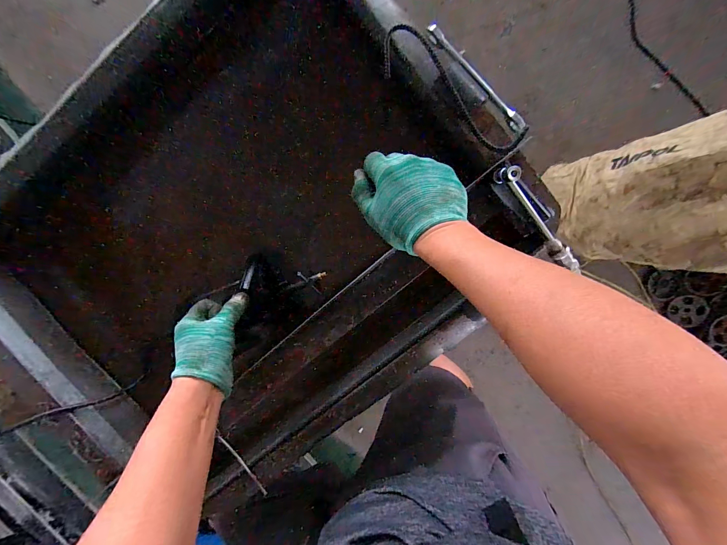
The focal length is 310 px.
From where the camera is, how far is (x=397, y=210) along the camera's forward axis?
32.8cm

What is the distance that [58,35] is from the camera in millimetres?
1223

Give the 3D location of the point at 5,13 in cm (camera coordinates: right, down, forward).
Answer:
(-133.2, -96.2, 116.1)

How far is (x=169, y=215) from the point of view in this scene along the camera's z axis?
573 millimetres

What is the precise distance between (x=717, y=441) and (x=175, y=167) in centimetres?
66.6

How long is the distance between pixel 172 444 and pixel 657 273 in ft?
4.661

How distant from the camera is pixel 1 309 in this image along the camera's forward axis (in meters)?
0.495

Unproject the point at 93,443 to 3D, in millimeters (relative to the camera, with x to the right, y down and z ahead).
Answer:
(-418, 264, 485)

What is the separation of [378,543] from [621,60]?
4.622 feet

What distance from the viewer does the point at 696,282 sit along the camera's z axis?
1.034 metres

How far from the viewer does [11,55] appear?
1.180 meters

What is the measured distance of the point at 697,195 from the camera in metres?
0.676

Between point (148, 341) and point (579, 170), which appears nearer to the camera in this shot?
point (148, 341)

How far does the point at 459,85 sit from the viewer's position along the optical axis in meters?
0.371

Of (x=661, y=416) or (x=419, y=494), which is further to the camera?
(x=419, y=494)

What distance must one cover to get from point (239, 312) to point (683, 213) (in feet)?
3.122

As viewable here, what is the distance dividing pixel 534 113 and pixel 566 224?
1.501 feet

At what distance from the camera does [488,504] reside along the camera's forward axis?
0.350 metres

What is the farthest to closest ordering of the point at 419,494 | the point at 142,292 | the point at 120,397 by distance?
the point at 142,292 → the point at 120,397 → the point at 419,494

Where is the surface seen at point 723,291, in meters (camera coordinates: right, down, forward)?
(1.191, 0.062, 1.043)

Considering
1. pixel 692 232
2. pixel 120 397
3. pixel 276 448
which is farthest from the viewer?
pixel 692 232

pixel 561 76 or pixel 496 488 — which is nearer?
pixel 496 488

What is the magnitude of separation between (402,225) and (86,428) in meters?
0.569
